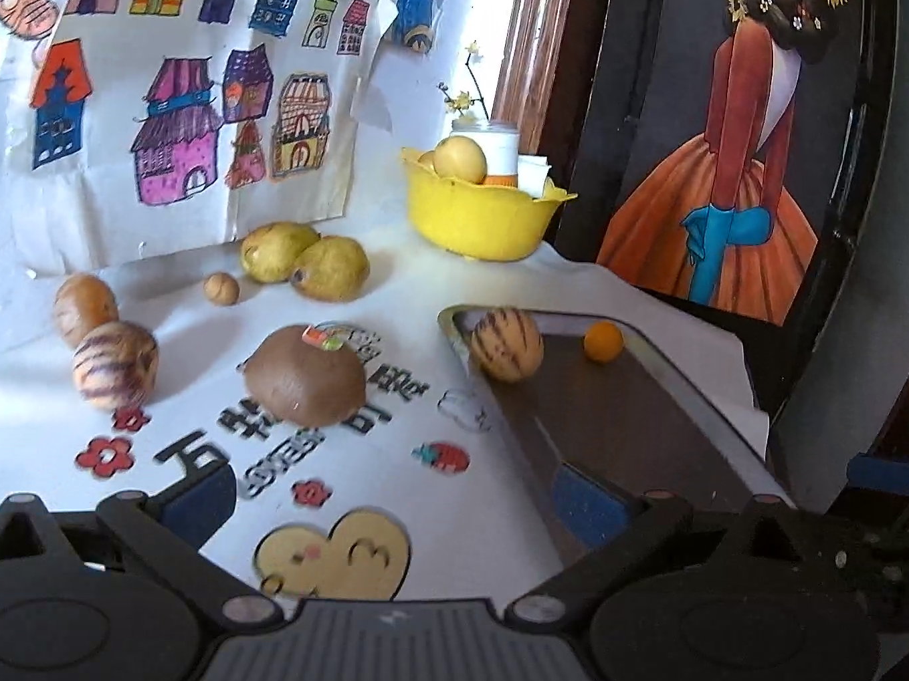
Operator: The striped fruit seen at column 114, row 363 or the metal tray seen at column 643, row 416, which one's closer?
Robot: striped fruit
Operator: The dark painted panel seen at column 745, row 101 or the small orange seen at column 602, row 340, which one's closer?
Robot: small orange
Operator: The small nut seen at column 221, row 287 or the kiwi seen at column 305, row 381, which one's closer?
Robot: kiwi
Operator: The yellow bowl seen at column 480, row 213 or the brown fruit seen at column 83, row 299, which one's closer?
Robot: brown fruit
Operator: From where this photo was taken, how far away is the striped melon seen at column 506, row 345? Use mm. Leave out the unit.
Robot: 322
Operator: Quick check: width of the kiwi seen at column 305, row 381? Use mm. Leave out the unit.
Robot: 61
